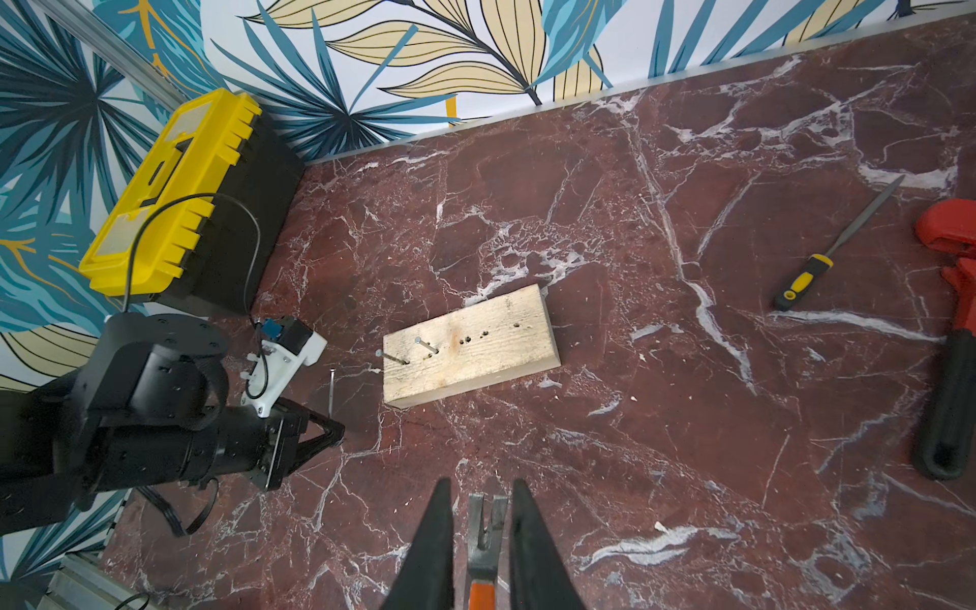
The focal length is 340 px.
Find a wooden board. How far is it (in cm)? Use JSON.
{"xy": [493, 339], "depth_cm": 37.5}
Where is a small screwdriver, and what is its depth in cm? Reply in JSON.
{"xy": [818, 263], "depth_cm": 31.6}
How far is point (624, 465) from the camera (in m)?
0.32
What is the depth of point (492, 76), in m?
0.55
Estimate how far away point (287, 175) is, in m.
0.68
